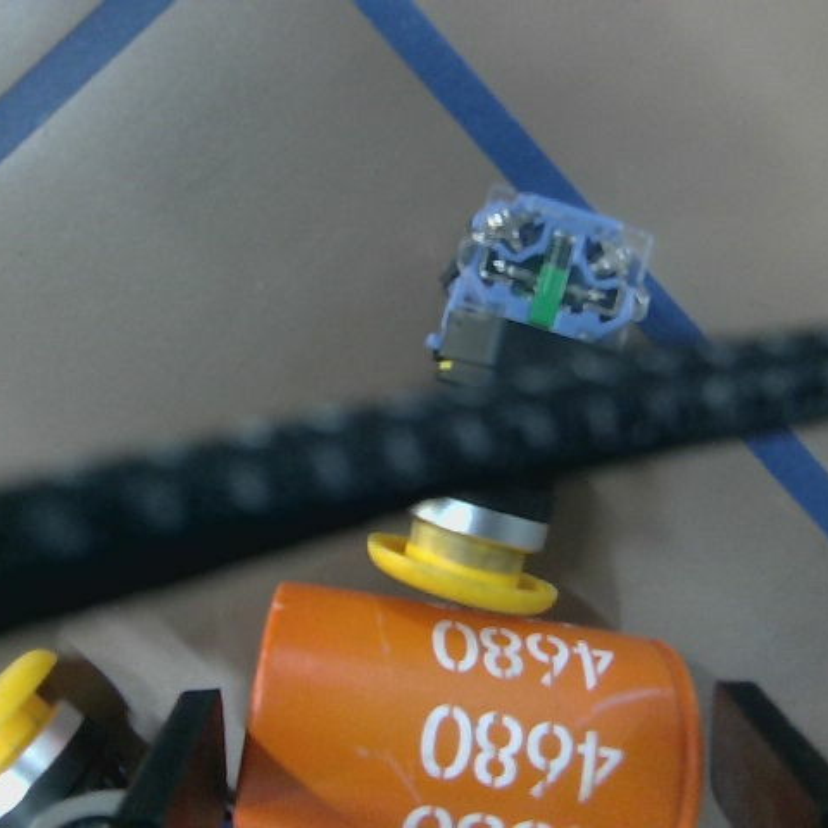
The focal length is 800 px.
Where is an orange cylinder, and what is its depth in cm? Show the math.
Pixel: (404, 715)
Endpoints: (252, 706), (696, 706)
Size in the image = 696 - 252 = 444 px
True size ≈ 7.8 cm
Distance = focal length * true size / size in the image = 800 * 7.8 / 444 = 14.1 cm
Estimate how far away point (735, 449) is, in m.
0.184
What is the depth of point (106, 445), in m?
0.176
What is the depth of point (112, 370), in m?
0.175
